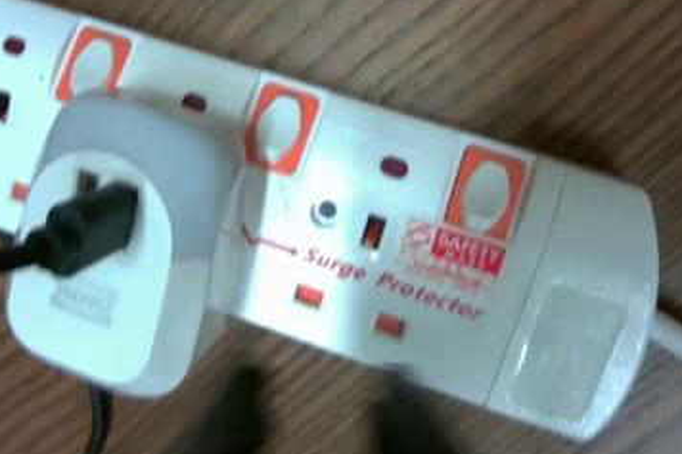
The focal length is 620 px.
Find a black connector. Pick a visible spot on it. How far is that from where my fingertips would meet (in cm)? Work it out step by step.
Where the fingertips would meet: pixel (331, 394), depth ≈ 9.5 cm
Black connector: pixel (83, 234), depth ≈ 11.5 cm
Ahead = object depth − fingertip depth = 11.5 − 9.5 = 2.0 cm
Right of the fingertips ≈ -4.6 cm
Down from the fingertips ≈ -2.2 cm
Total distance = √(ahead² + right² + down²) = √(2.0² + (-4.6)² + (-2.2)²) = 5.5 cm
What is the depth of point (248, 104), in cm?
16.1
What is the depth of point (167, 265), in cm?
13.2
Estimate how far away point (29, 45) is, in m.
0.169
